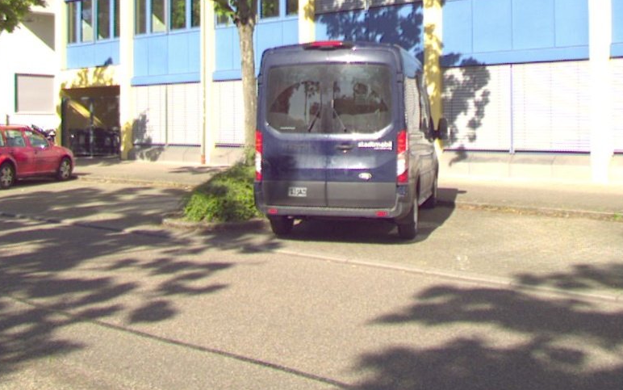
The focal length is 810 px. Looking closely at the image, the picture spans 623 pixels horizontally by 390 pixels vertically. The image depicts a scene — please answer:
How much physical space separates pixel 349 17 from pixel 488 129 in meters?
4.91

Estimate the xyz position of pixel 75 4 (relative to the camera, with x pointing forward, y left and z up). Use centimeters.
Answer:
(2882, 871, 681)

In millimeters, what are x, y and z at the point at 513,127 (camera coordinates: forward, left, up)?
(18360, -4555, 1520)

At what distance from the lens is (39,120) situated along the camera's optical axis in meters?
43.6

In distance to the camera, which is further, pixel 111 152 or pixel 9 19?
pixel 111 152

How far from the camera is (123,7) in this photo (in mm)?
26694

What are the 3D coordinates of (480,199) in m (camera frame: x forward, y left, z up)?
(14.55, -2.99, -0.04)

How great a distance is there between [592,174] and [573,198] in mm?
2782

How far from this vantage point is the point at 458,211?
44.9ft

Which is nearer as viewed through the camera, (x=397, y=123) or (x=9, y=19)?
(x=397, y=123)

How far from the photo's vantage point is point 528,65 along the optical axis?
17989 millimetres

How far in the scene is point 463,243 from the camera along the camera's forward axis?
1052 centimetres

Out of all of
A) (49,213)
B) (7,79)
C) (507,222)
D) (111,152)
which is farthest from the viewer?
(7,79)

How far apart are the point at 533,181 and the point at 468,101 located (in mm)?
2404

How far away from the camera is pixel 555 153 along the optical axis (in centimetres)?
1783

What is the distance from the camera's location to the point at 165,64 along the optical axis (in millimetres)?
25770

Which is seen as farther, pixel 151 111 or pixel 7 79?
pixel 7 79

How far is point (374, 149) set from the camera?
31.8 ft

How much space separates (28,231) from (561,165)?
36.5ft

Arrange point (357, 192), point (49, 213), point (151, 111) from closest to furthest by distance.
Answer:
point (357, 192)
point (49, 213)
point (151, 111)

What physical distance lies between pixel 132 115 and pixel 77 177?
4895 mm

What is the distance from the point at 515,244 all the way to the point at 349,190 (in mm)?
2308

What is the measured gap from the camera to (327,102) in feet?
32.0
